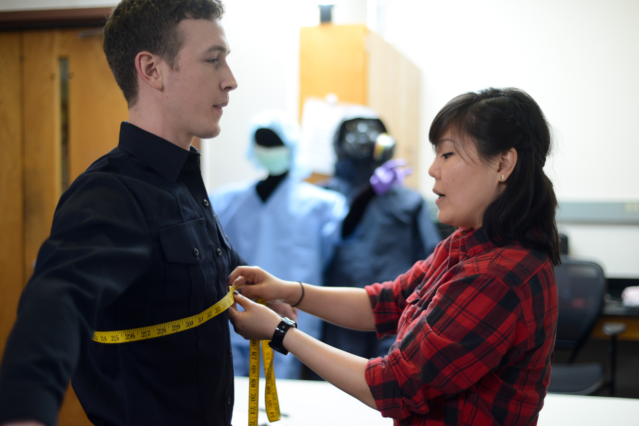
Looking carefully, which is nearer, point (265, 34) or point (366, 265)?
point (366, 265)

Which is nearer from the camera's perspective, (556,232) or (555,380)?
(556,232)

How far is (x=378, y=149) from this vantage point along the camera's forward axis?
2.72 metres

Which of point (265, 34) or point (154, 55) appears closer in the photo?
point (154, 55)

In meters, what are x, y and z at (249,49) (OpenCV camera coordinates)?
(-0.46, -1.09, 3.16)

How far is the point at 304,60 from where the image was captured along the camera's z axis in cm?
312

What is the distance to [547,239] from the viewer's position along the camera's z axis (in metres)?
1.05

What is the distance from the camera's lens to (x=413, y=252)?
8.63 ft

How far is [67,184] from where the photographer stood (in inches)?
118

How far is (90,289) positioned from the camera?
669 mm

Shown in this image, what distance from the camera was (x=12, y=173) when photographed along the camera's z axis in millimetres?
2994

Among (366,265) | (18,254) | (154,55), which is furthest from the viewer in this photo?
(18,254)

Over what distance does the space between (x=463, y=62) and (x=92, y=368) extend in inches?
183

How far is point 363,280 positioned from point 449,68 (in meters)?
3.12

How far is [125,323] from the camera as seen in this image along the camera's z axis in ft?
2.86

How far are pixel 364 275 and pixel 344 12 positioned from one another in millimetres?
2508

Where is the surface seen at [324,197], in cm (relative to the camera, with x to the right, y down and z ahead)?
(3, -8, 264)

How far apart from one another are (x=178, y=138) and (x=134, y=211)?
0.82 feet

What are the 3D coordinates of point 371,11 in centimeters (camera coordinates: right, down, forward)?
(50, -196, 460)

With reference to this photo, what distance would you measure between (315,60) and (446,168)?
7.14 feet

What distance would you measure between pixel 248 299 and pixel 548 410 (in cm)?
100

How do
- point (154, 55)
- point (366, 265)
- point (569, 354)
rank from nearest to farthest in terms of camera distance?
1. point (154, 55)
2. point (366, 265)
3. point (569, 354)

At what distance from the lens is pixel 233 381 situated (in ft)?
3.67
